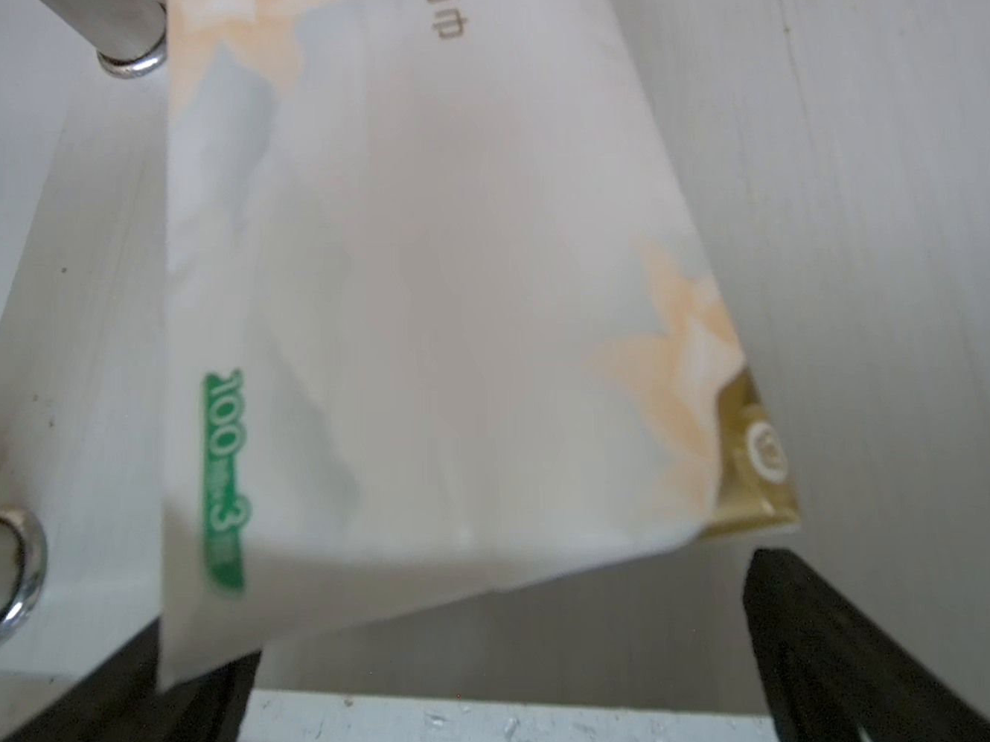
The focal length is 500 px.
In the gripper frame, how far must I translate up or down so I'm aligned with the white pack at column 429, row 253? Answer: 2.3 inches up.
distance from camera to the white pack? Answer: 3.2 inches.
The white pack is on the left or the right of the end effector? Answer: Left.
